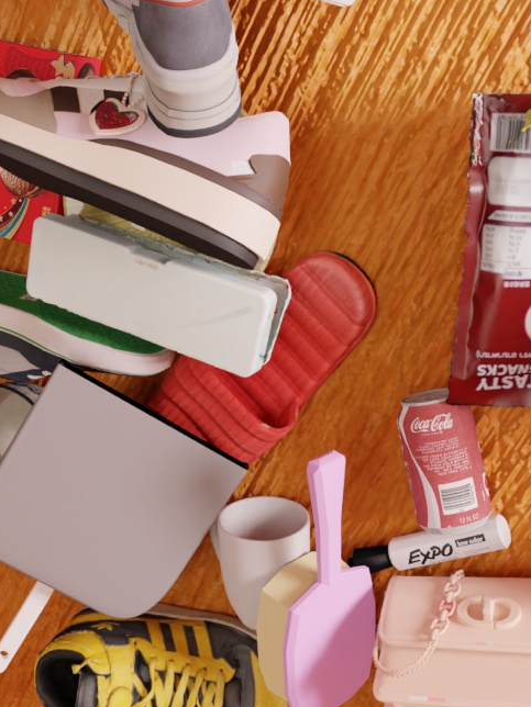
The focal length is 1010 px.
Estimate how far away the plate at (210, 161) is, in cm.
77.4
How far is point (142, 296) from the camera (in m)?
0.707
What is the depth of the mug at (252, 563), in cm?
80.7
